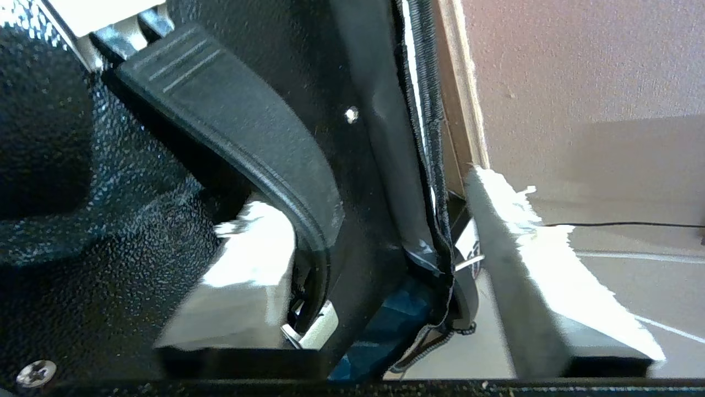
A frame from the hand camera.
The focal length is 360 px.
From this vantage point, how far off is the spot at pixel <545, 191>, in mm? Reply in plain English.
From the viewpoint of this photo, the spot at pixel <545, 191> is 493 mm away.

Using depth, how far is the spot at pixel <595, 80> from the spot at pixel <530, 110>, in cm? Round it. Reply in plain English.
The Euclidean distance from the spot at pixel <595, 80> to the spot at pixel <530, 110> measures 7 cm.

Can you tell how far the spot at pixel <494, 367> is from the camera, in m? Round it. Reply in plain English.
The spot at pixel <494, 367> is at a depth of 0.62 m.

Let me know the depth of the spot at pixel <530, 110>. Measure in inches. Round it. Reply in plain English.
The spot at pixel <530, 110> appears at a camera distance of 16 in.

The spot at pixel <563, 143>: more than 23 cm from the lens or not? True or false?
True.

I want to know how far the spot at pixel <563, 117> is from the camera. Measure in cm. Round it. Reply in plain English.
The camera is separated from the spot at pixel <563, 117> by 40 cm.

